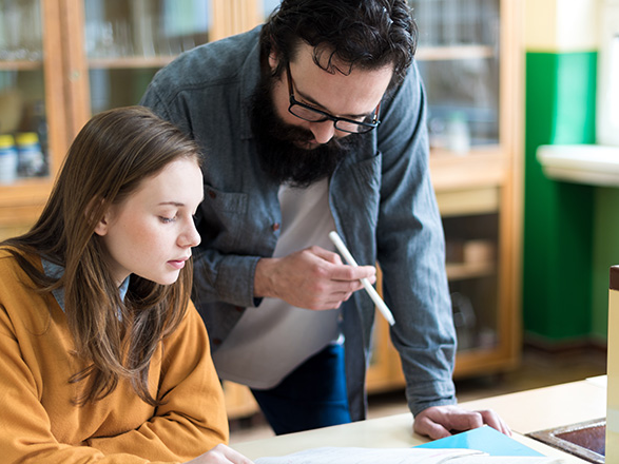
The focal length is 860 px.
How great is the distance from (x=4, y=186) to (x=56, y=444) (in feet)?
5.97

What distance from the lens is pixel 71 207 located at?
110cm

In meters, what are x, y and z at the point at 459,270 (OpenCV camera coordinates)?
(0.61, 0.16, 3.49)

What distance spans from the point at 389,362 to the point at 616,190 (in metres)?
1.22

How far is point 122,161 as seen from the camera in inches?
42.7

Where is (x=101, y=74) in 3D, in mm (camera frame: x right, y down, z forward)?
(-687, -521, 2825)

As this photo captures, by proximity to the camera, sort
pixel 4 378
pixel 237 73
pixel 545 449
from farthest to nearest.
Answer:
pixel 237 73
pixel 545 449
pixel 4 378

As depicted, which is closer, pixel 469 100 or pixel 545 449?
pixel 545 449

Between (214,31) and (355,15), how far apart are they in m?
1.73

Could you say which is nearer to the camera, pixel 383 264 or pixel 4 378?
pixel 4 378

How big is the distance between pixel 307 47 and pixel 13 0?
175 centimetres

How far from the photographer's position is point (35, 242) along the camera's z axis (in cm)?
114

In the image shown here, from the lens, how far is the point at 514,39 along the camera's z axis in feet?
11.1

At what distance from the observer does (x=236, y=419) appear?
10.3ft

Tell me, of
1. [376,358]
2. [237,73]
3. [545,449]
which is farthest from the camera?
[376,358]

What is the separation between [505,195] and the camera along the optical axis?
347cm

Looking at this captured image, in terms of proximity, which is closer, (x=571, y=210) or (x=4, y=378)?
(x=4, y=378)

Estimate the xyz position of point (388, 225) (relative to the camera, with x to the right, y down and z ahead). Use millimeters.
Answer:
(144, -12, 1565)

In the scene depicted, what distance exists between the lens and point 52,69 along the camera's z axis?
271cm

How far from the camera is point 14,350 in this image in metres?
1.04

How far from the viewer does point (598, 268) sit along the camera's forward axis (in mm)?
3719

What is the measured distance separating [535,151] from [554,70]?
1.17ft

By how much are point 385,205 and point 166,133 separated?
1.79 ft
